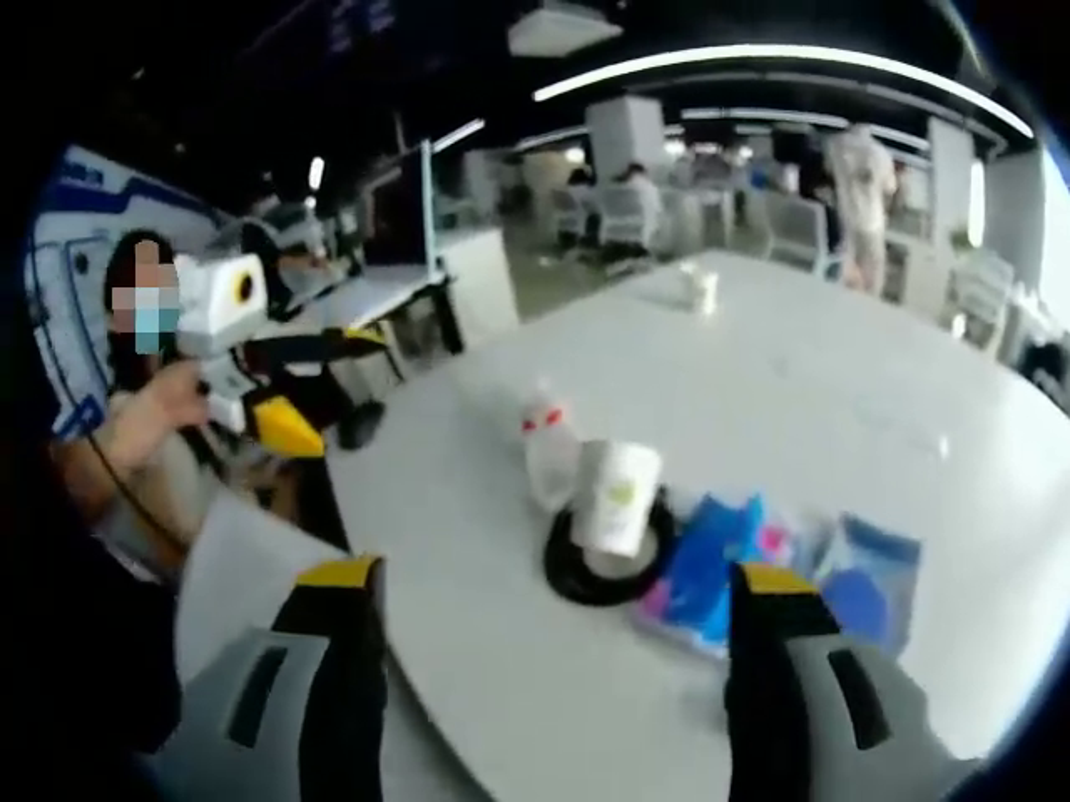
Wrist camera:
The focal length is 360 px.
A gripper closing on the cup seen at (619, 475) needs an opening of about 0.058m.
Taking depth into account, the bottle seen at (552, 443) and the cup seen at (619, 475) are 0.096m apart.
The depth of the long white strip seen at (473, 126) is 3.833m.
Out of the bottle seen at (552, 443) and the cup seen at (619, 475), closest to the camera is the cup.
